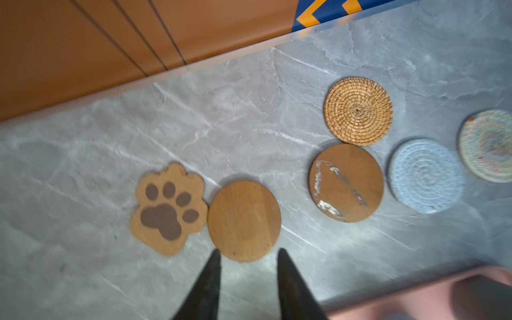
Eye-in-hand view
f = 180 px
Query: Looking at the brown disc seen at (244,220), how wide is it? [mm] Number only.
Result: 109
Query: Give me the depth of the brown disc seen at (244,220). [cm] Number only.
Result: 26.4
